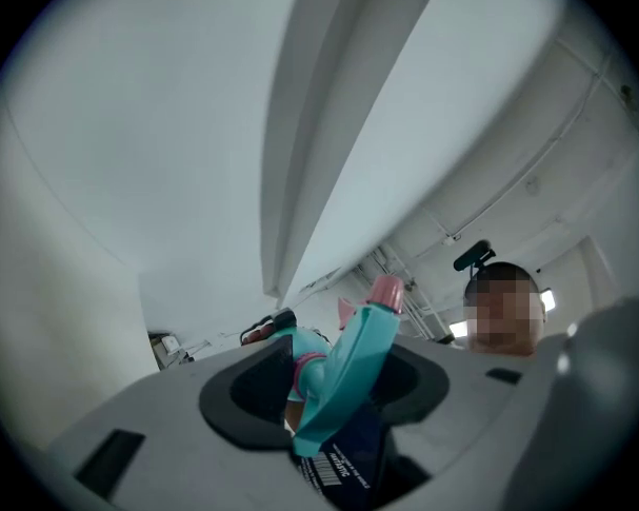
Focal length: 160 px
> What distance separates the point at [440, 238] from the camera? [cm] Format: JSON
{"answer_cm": 161}
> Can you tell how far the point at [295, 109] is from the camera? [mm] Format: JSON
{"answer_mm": 322}
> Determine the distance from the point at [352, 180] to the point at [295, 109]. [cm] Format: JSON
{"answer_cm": 26}
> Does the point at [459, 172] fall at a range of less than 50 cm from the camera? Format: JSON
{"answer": false}
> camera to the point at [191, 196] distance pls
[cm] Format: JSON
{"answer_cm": 37}
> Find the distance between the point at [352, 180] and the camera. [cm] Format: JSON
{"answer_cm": 46}
